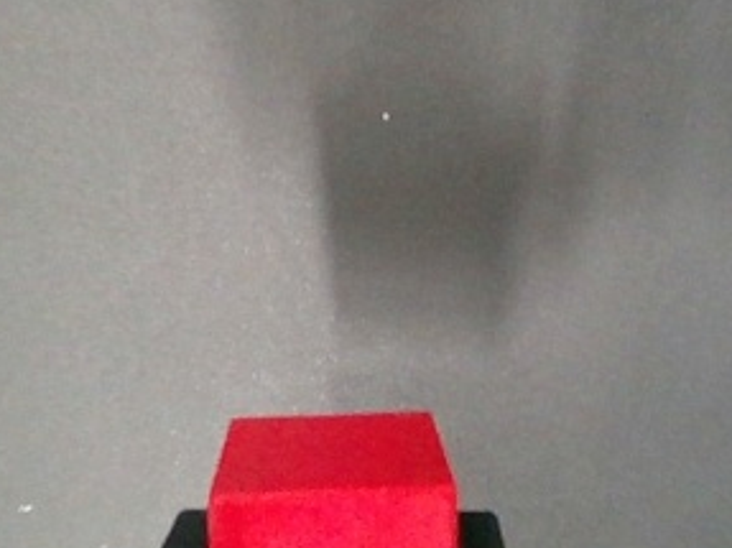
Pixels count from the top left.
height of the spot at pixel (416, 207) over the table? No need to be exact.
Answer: 0 cm
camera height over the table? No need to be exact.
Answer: 19 cm
